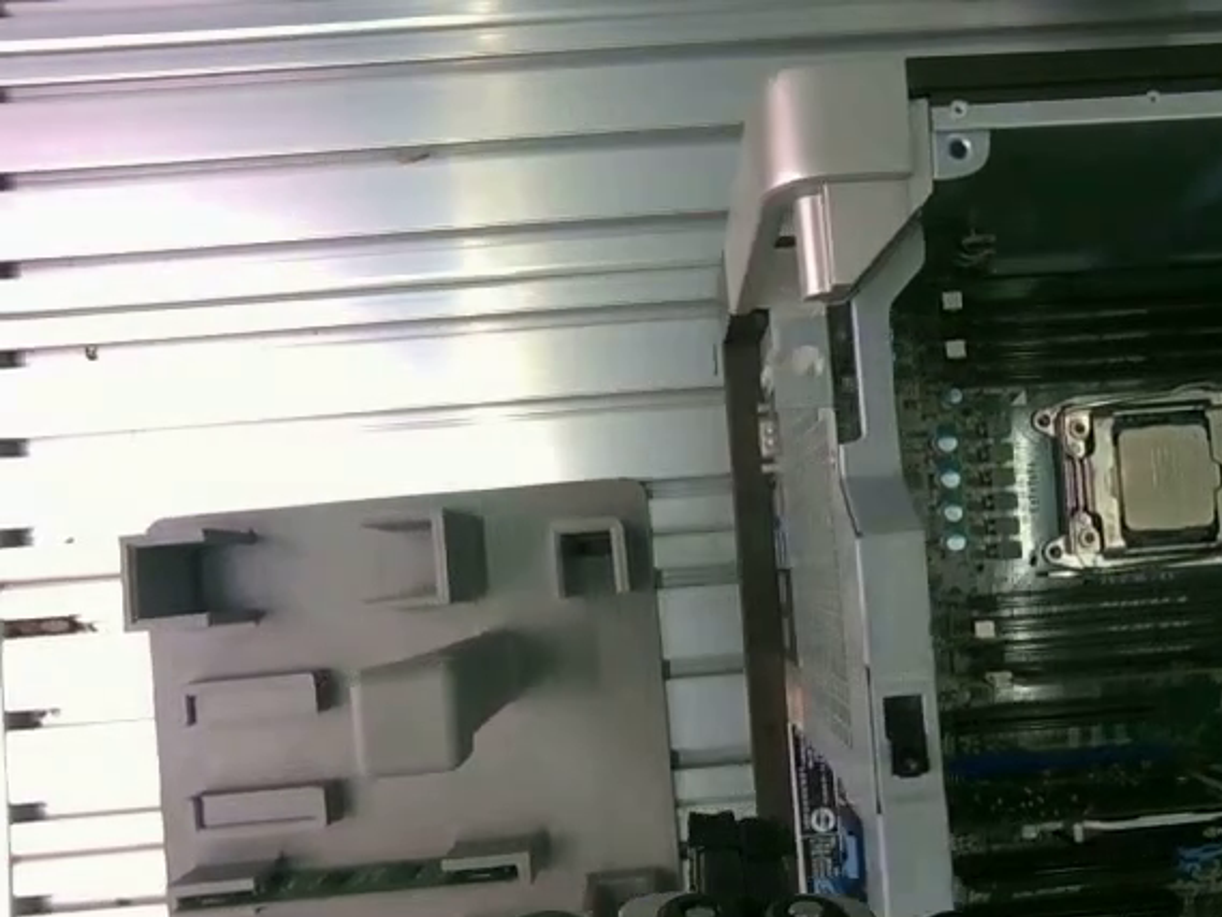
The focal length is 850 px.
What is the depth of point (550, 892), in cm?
36.1
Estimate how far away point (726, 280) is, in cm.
33.0
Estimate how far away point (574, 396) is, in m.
0.376
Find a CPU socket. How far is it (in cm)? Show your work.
Position in the image: (1156, 467)
Edges: (1150, 394), (1162, 563)
Apparent size = √((1162 − 1150)² + (563 − 394)²) = 169 px
Actual size ≈ 7.2 cm
Distance from the camera = focal length × actual size / apparent size = 850 × 7.2 / 169 = 36.2 cm
